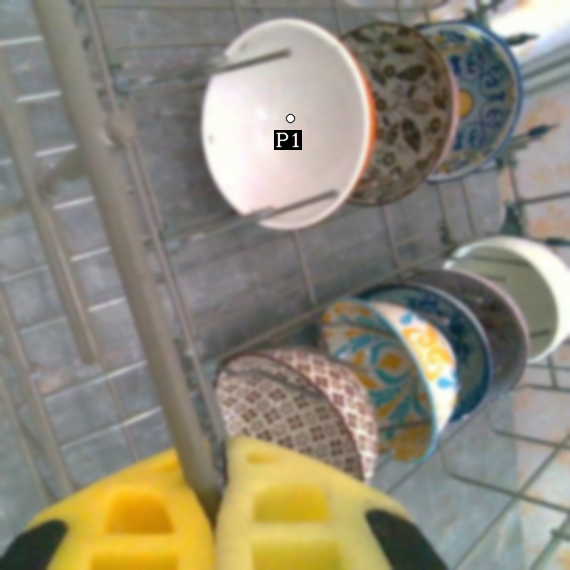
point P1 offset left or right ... Right by 3.8 centimetres.
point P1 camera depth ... 29.2 centimetres.
